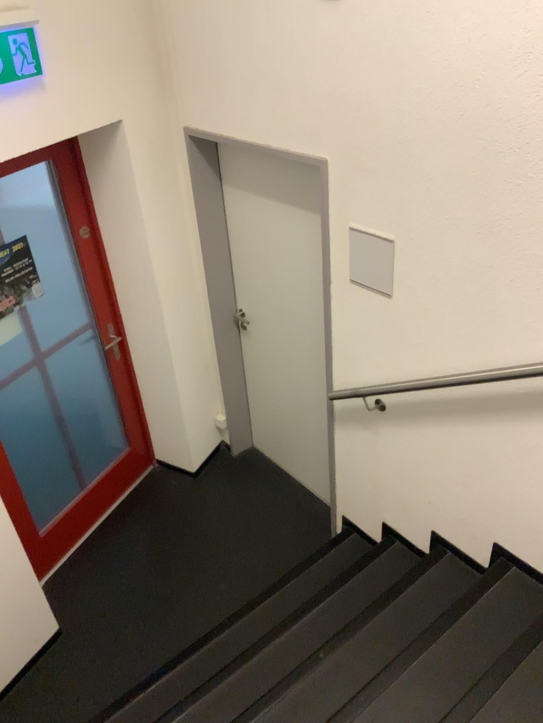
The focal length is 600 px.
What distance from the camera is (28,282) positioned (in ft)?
9.08

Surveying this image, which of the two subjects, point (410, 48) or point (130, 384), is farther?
point (130, 384)

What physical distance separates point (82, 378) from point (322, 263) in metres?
1.71

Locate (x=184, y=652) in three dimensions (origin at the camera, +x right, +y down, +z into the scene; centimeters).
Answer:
(-38, 131, 266)

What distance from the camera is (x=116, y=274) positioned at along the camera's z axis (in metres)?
3.14

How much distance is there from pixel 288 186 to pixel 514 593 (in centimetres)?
182

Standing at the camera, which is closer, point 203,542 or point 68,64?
point 68,64

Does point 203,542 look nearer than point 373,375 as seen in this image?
No

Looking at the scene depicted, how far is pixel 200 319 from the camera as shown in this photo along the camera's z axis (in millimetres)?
3463

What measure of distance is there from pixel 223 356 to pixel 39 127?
5.62 feet

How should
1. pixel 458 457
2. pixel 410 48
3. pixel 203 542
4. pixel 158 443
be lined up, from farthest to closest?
pixel 158 443 → pixel 203 542 → pixel 458 457 → pixel 410 48

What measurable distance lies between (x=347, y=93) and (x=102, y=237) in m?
1.56

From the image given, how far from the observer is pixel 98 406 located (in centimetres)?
357

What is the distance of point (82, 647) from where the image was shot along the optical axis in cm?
284

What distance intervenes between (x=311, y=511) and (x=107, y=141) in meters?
2.21

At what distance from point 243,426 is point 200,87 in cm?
204

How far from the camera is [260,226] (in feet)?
9.66

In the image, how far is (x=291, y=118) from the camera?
2.24 metres

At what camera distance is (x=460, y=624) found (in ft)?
6.84

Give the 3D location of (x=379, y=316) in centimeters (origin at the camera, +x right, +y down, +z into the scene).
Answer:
(42, -14, 231)

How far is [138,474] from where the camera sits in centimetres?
377

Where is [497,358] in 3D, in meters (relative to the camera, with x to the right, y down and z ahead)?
(0.73, 0.02, 1.94)

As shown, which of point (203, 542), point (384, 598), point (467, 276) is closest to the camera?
point (467, 276)
